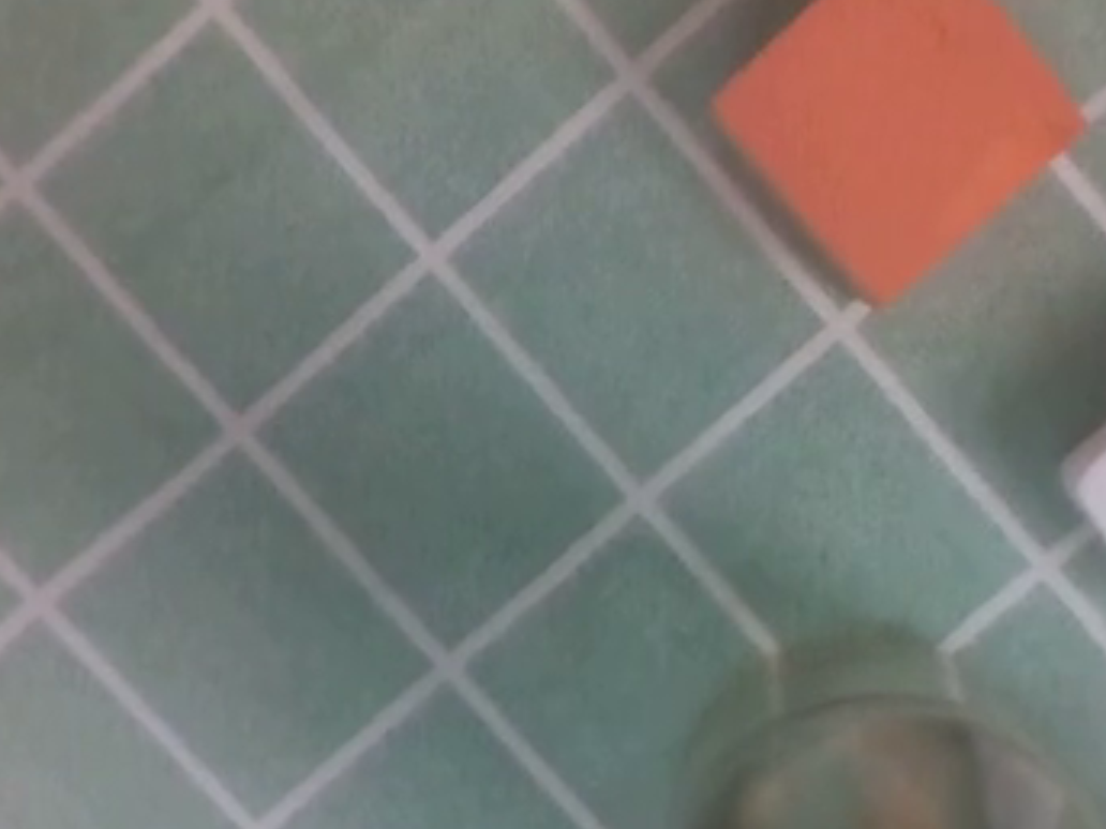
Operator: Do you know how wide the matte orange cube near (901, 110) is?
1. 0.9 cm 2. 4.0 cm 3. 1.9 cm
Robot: 2
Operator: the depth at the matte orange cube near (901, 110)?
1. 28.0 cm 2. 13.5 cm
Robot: 1
